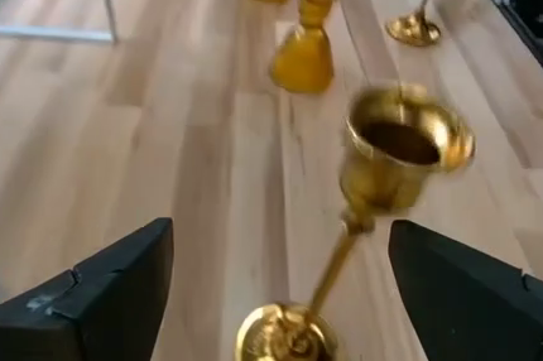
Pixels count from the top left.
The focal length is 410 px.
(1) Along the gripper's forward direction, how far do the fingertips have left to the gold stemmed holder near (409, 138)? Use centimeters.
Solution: 0.6 centimeters from the fingertips.
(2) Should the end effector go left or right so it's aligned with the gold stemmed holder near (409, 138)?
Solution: Confirmed: right.
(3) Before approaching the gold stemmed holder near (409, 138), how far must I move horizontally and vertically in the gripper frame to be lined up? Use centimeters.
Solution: Move the gripper 3.1 centimeters right and 2.8 centimeters up.
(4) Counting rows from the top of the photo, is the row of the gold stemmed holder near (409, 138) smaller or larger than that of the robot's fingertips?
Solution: The row number is smaller for the gold stemmed holder near (409, 138).
